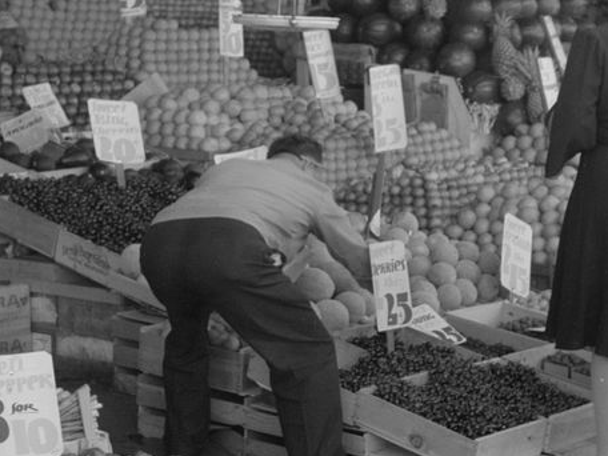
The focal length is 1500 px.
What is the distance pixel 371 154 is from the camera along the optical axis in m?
8.03

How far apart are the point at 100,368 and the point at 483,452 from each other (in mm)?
2278

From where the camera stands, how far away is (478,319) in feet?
20.9

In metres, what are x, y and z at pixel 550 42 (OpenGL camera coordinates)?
(1.51, 1.14, -9.08)

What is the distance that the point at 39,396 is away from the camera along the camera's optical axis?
420 centimetres

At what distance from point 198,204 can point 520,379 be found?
1.33 meters

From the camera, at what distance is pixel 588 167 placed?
488cm

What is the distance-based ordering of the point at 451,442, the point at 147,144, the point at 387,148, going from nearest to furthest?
the point at 451,442 → the point at 387,148 → the point at 147,144

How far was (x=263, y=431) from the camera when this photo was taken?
5.48 m

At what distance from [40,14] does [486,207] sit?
12.4ft

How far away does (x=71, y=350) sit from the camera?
6662 millimetres

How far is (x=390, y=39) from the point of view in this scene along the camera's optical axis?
9.16 metres

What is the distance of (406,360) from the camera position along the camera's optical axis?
552cm

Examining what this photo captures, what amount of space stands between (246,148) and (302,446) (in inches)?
124

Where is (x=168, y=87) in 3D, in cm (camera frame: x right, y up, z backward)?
(-81, 84, -899)

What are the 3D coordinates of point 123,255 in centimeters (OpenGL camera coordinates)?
(-75, -11, -629)

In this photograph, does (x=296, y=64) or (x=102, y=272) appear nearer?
(x=102, y=272)

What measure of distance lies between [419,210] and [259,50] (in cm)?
313

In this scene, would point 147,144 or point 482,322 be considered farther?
point 147,144

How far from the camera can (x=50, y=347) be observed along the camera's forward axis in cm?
657

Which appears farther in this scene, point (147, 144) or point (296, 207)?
point (147, 144)

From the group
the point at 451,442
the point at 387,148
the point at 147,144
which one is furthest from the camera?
the point at 147,144

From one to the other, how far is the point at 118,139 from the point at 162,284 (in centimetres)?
167
